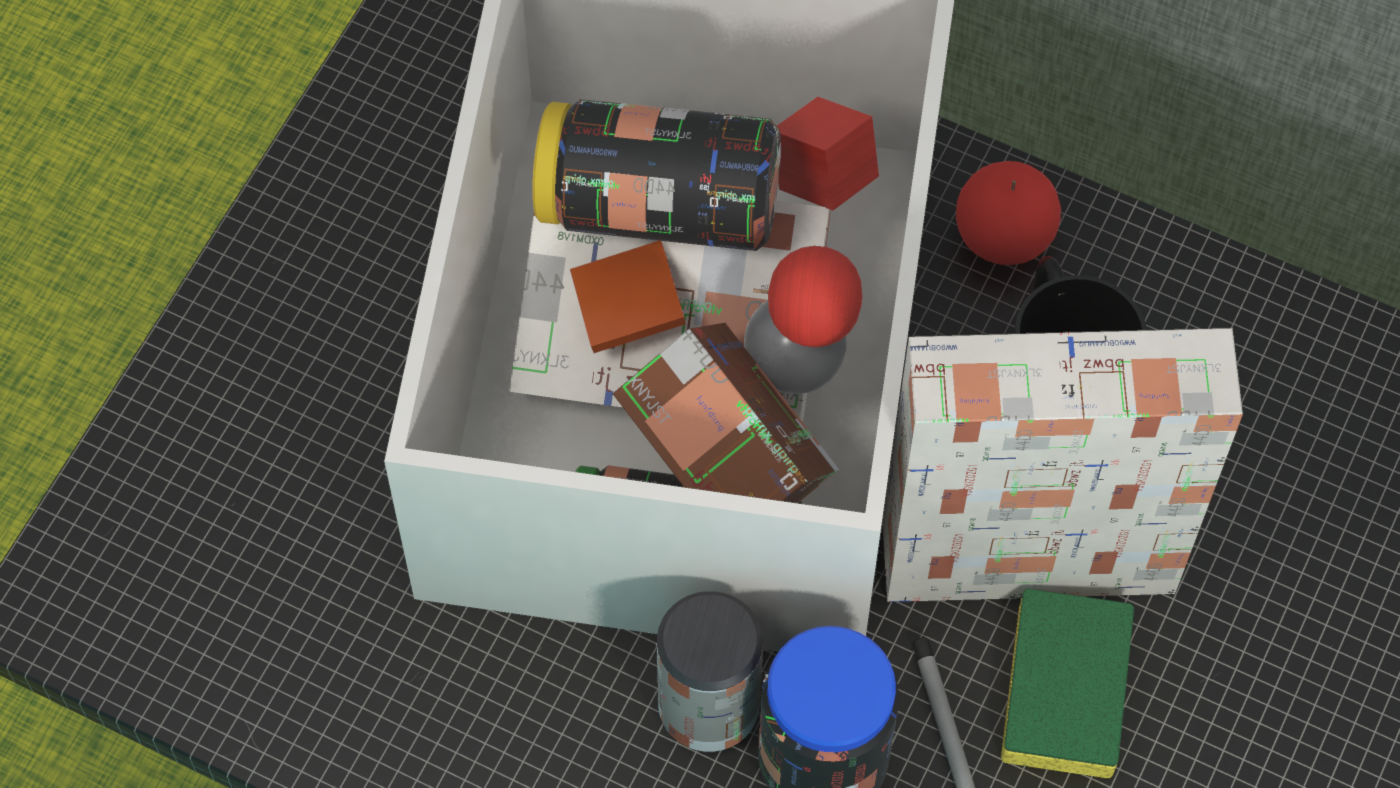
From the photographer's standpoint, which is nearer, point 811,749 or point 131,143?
point 811,749

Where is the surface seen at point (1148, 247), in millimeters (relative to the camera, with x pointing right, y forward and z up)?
(315, 2156, 103)

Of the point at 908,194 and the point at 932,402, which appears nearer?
the point at 932,402

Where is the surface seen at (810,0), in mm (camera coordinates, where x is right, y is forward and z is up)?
(73, 2031, 261)

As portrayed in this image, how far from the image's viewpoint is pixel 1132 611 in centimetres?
200.5

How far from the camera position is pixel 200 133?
298.6 cm

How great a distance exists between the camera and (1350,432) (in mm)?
2094

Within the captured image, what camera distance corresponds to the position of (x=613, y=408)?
6.880ft

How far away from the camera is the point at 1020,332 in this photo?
6.688ft

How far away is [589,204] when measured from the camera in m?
1.958

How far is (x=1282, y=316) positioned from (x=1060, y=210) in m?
0.172

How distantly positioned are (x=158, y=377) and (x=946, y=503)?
0.573 m

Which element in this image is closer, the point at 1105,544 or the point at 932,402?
the point at 932,402

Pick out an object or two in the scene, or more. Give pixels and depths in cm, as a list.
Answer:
- box [1055,461]: 184.3 cm
- tile [627,296]: 200.8 cm

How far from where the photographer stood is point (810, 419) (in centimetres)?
209.4

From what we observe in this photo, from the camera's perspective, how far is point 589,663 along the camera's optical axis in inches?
79.50

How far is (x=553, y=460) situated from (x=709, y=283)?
16.6 cm

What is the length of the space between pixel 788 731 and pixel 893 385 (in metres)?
0.219
